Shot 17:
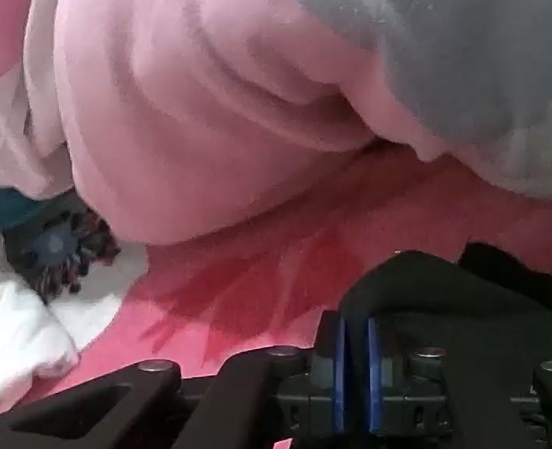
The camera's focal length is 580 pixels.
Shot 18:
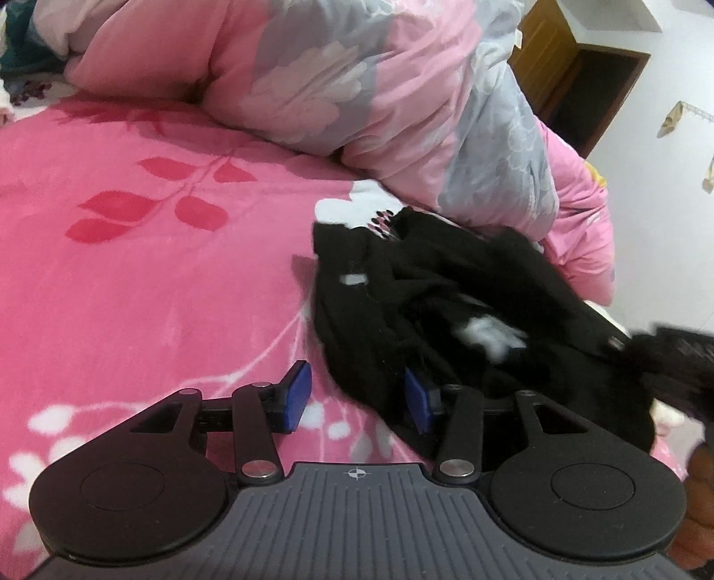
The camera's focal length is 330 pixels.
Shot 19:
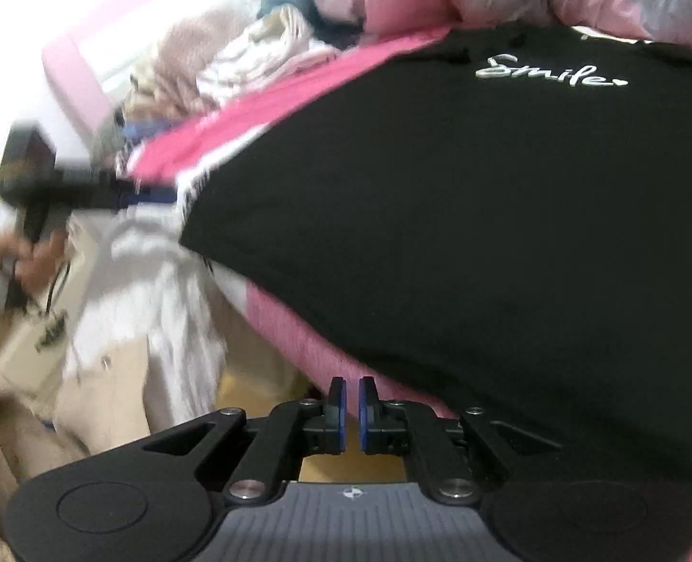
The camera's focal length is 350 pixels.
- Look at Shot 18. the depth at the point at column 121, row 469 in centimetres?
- 5.0 cm.
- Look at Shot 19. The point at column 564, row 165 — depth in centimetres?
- 17.3 cm.
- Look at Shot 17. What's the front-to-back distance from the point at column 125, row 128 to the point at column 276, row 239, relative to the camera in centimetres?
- 9.6 cm.
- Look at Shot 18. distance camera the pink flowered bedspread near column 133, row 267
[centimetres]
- 14.8 cm.
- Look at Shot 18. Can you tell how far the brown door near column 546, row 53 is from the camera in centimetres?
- 165.7 cm.
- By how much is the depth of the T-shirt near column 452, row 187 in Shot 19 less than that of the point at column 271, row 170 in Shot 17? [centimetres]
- 5.1 cm.
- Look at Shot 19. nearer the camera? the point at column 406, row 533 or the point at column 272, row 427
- The point at column 406, row 533.
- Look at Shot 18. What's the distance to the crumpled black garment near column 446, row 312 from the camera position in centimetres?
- 16.2 cm.
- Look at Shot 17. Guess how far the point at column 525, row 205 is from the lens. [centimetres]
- 25.0 cm.
